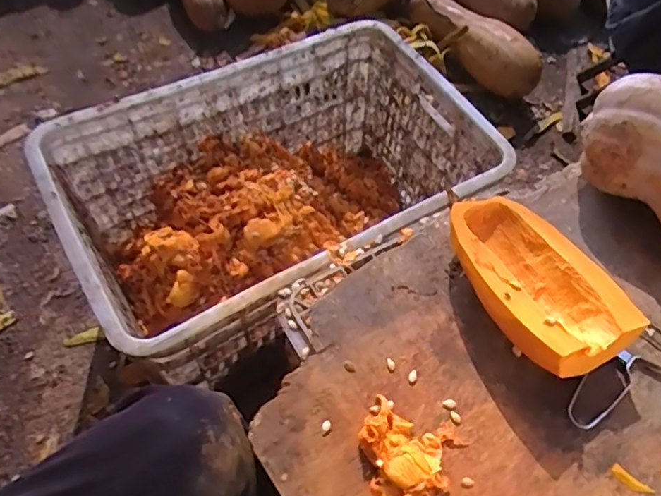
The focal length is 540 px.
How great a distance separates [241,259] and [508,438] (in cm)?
39.4

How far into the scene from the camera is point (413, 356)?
20.17 inches

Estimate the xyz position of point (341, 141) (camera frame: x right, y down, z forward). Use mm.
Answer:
(20, -188, 956)

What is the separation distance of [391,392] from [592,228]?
1.000 feet

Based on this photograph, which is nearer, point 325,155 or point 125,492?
point 125,492

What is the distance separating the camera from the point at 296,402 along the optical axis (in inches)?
19.31

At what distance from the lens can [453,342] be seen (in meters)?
0.519

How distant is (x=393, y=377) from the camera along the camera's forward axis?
0.503 metres

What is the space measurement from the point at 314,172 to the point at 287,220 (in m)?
0.219

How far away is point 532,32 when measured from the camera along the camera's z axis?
118.4cm

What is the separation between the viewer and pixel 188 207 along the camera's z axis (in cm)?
73.0

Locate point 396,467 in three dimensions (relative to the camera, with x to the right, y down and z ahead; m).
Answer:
(0.055, 0.182, 0.439)

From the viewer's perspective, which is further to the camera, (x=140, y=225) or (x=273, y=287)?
(x=140, y=225)

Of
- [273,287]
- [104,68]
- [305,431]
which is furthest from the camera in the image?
[104,68]

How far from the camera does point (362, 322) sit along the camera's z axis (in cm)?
53.0

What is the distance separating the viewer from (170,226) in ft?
2.458

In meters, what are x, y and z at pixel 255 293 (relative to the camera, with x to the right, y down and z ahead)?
(-0.077, 0.048, 0.564)

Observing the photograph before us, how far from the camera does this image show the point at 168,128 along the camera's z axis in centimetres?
75.3

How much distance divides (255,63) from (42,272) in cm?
48.1

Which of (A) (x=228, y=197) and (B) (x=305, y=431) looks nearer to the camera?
(B) (x=305, y=431)

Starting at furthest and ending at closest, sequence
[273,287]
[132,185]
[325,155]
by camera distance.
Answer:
1. [325,155]
2. [132,185]
3. [273,287]

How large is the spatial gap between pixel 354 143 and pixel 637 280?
0.559m

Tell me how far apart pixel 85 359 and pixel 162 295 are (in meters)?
0.201
